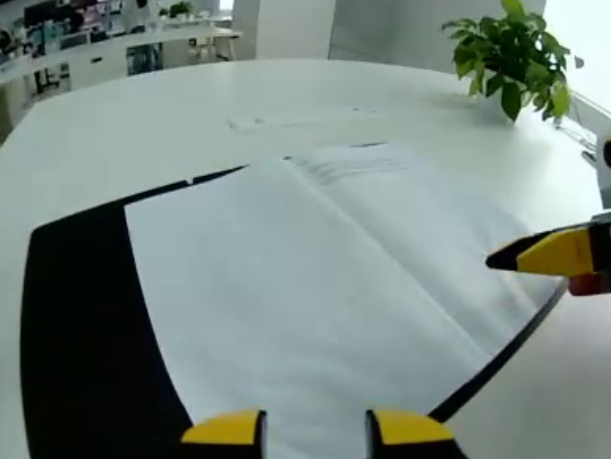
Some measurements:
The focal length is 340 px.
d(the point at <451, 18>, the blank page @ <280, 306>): 115.9 inches.
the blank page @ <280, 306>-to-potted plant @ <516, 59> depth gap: 16.7 inches.
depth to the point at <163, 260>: 9.7 inches.
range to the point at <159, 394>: 6.4 inches.
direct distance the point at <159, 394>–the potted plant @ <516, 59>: 37.5 inches.
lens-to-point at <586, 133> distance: 44.4 inches.
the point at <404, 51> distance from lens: 106.1 inches.
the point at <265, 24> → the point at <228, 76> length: 82.3 inches.
